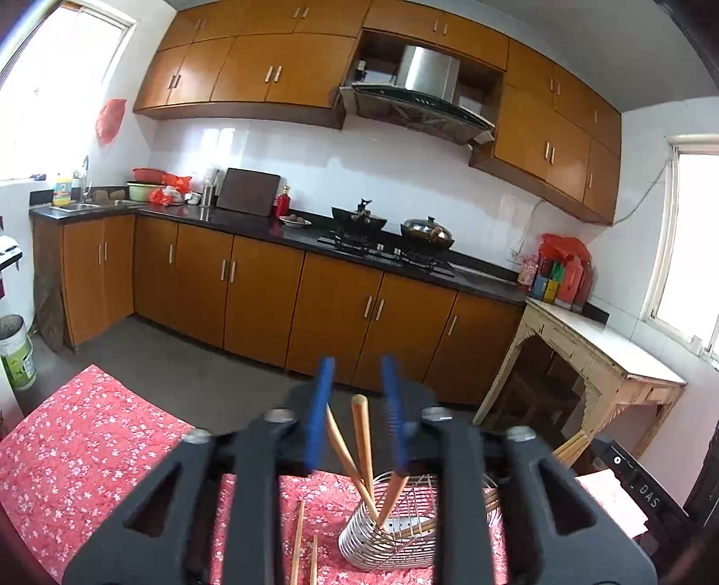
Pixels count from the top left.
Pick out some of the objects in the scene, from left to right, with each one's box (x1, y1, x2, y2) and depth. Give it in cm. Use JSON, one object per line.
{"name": "red plastic bag", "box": [148, 188, 173, 205], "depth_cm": 145.8}
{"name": "red plastic bag", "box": [162, 173, 192, 195], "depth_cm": 161.5}
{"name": "dark cutting board", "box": [217, 168, 281, 217], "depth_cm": 169.0}
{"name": "red bottle", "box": [273, 185, 291, 218], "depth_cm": 169.5}
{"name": "black wok", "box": [332, 205, 387, 235], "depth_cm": 137.4}
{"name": "silver range hood", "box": [340, 46, 494, 144], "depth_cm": 116.2}
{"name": "wooden stool", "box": [493, 371, 579, 428], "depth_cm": 101.5}
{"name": "red plastic bag", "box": [539, 234, 591, 262], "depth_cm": 162.0}
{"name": "red bottle", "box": [555, 256, 583, 310], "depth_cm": 147.3}

